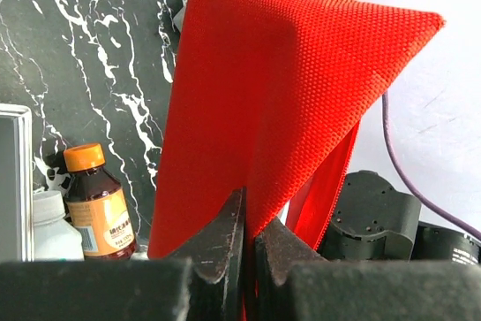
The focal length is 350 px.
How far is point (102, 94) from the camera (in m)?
0.317
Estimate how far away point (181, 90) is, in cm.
15.7
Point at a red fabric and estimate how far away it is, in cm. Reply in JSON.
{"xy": [282, 65], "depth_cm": 10.3}
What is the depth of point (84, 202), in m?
0.269
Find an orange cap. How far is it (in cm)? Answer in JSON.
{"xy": [85, 156], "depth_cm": 27.0}
